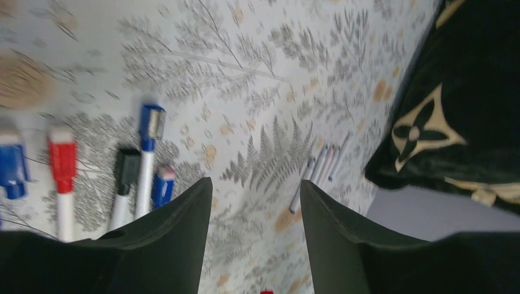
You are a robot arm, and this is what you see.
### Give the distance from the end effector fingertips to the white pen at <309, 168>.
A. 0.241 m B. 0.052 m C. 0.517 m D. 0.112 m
A

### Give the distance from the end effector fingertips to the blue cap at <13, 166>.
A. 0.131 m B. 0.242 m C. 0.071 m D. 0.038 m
A

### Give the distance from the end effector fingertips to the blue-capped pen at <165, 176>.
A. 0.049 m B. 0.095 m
B

